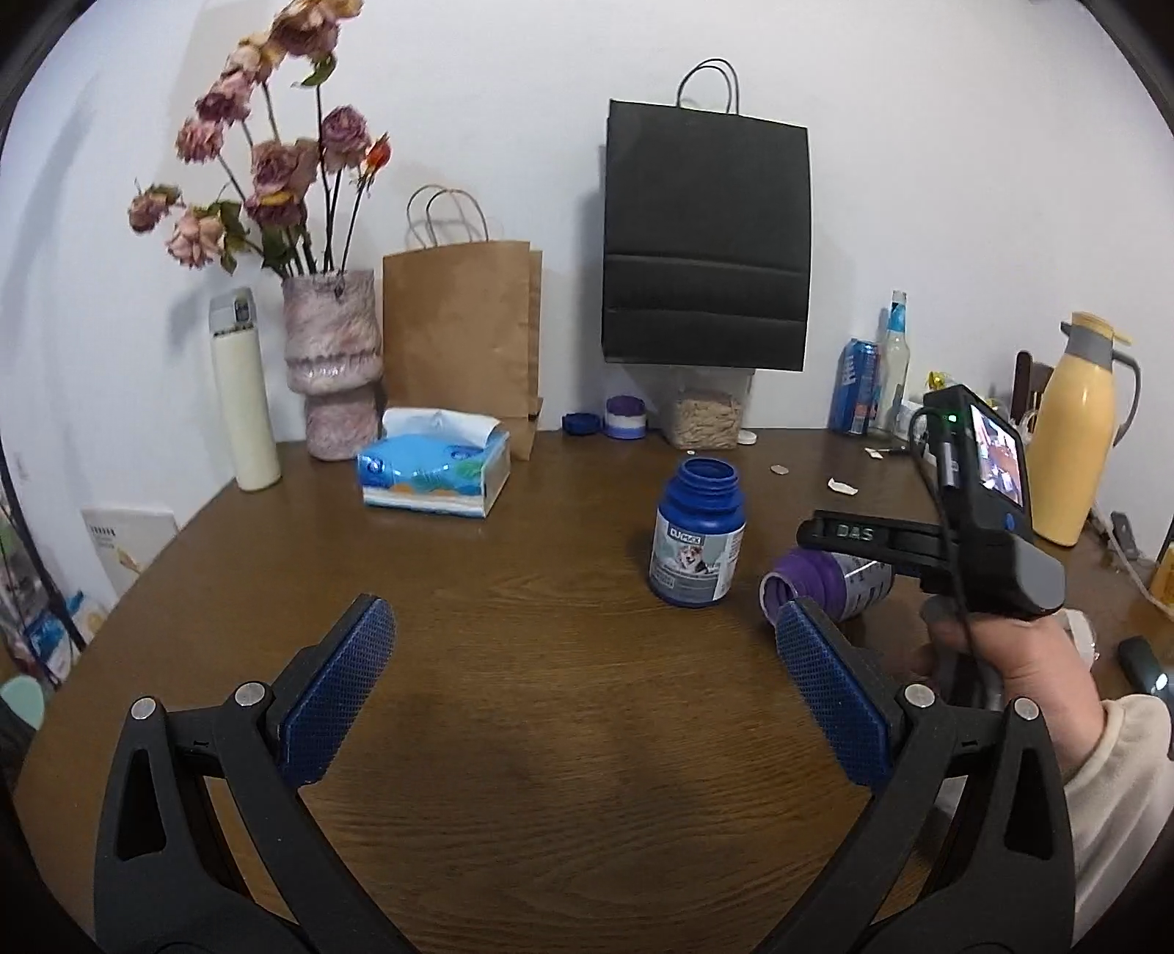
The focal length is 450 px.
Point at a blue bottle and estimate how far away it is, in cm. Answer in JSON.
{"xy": [698, 514], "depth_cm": 28.5}
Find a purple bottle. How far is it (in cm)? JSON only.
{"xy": [845, 584], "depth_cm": 25.2}
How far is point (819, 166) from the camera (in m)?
0.523
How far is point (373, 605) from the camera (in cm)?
9.5
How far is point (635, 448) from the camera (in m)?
0.592
